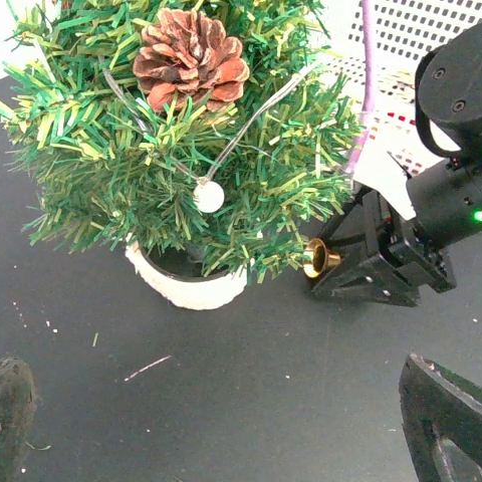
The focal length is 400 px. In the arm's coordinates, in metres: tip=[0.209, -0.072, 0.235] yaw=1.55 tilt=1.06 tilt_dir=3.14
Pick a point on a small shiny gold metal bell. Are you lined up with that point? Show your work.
Small shiny gold metal bell: pixel (319, 258)
Where the gripper would land, going straight down: (232, 473)
Offset right in the image ≈ 0.082 m
Offset up in the image ≈ 0.172 m
Image right, in the arm's axes = (cos(yaw), sin(yaw)) = (cos(1.55), sin(1.55)) = (0.021, 1.000)
Image up, in the arm's axes = (-sin(yaw), cos(yaw)) = (-1.000, 0.021)
Move = offset right * image right + offset up * image up = 0.082 * (0.021, 1.000) + 0.172 * (-1.000, 0.021) = (-0.170, 0.086) m
Target = tip + move = (0.209, -0.072) + (-0.170, 0.086) = (0.039, 0.014) m
Distance to move = sqrt((-0.170)^2 + 0.086^2) = 0.191 m
Lined up (within 0.02 m)? 0.191 >= 0.02, so no
